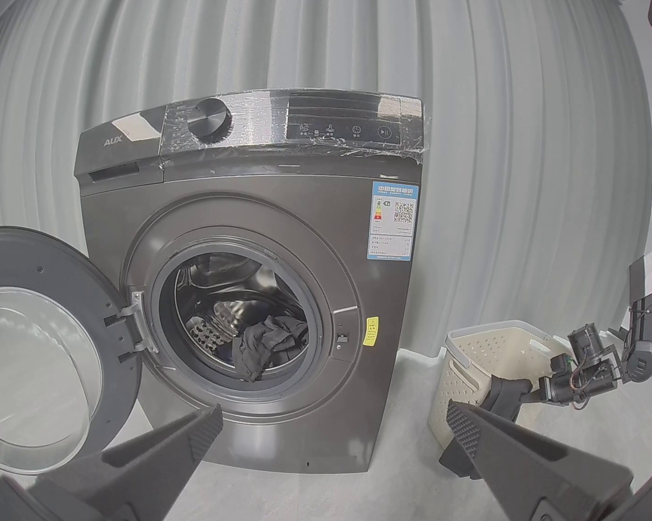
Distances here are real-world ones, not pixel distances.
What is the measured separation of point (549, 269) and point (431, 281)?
65.7cm

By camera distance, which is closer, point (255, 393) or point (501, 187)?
point (255, 393)

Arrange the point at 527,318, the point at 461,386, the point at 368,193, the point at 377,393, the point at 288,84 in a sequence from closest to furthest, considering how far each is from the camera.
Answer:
the point at 368,193 < the point at 377,393 < the point at 461,386 < the point at 288,84 < the point at 527,318

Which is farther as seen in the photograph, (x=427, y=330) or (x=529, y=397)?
(x=427, y=330)

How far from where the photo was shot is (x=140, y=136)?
0.295 meters

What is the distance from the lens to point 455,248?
2.927 ft

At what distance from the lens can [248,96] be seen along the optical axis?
0.966 ft

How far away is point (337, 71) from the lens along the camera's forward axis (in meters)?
0.746

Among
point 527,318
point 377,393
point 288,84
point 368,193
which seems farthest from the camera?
point 527,318

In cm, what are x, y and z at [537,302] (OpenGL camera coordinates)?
(108.4, -18.6, -95.8)

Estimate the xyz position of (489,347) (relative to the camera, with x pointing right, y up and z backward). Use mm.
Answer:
(552, -283, -673)

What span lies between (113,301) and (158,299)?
0.265ft

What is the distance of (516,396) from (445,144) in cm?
87.2

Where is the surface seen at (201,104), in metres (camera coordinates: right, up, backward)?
(-0.171, 0.221, -0.283)

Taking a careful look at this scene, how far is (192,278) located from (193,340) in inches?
10.60

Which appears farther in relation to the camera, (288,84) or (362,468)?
(288,84)

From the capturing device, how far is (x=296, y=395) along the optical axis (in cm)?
42.0

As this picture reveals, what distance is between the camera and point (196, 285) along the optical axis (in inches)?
26.99

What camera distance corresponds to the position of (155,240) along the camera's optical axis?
1.146 feet

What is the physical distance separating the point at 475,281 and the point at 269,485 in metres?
1.070

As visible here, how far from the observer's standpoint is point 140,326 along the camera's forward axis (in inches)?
15.33

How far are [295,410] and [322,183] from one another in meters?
0.429

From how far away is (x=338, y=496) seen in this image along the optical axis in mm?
436
